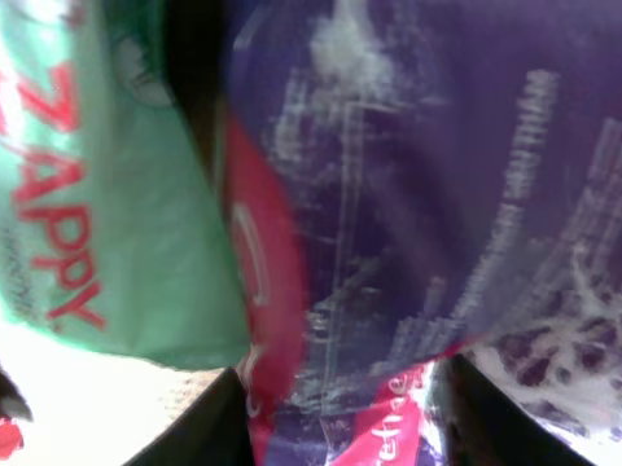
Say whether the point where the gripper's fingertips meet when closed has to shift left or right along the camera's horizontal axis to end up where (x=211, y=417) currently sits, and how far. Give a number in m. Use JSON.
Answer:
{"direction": "left", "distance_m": 0.021}

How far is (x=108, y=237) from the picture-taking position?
67 mm

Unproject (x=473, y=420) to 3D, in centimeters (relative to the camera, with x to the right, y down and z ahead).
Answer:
(2.7, 3.1, 6.8)

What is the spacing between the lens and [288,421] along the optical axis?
7.7 cm

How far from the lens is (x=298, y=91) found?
0.054 m

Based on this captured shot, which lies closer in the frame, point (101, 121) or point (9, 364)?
point (101, 121)

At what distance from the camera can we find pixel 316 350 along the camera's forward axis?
70 mm

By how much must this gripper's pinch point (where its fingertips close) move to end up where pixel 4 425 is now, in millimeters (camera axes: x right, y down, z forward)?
(-83, 14, 16)

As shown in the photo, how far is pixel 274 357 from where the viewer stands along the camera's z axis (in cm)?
7.3

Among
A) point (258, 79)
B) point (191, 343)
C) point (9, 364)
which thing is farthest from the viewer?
point (9, 364)

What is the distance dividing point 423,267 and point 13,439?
4.61 inches

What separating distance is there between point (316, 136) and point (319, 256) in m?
0.018

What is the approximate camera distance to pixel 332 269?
0.064 meters

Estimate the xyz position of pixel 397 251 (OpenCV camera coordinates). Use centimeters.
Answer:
(1.3, 0.3, 6.4)

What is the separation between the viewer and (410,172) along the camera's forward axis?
59 mm

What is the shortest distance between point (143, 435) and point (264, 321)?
0.084 metres

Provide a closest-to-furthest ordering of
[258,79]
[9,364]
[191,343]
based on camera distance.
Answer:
[258,79], [191,343], [9,364]

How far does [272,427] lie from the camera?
0.255 feet

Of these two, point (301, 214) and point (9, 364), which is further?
point (9, 364)

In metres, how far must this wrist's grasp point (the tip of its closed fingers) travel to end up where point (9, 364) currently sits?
0.079

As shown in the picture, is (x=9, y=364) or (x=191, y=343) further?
(x=9, y=364)

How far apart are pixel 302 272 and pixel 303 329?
1.1cm

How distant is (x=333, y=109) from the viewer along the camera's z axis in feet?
0.179

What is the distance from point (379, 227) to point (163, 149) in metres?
0.034

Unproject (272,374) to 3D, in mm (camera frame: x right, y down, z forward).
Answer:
(-7, 25, 74)
